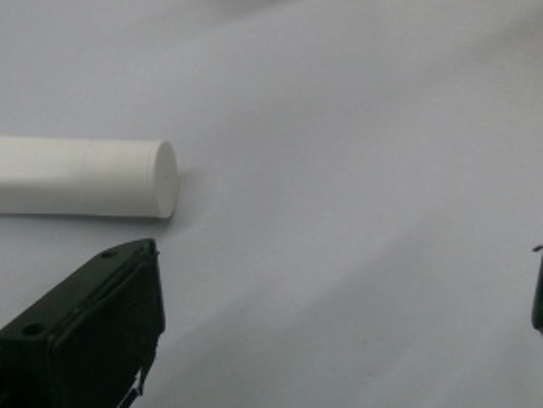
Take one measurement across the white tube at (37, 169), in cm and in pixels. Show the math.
Real size: about 2.3 cm
Edges: (36, 212), (38, 139)
Apparent size = sqrt((38 - 36)^2 + (212 - 139)^2) = 73 px
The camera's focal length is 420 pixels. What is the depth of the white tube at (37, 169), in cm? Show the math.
Distance = focal length * real size / apparent size = 420 * 2.3 / 73 = 13.2 cm
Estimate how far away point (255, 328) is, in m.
0.127
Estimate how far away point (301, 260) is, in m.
0.138
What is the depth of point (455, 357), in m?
0.126
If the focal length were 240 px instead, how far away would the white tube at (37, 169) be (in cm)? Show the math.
Distance = focal length * real size / apparent size = 240 * 2.3 / 73 = 7.6 cm
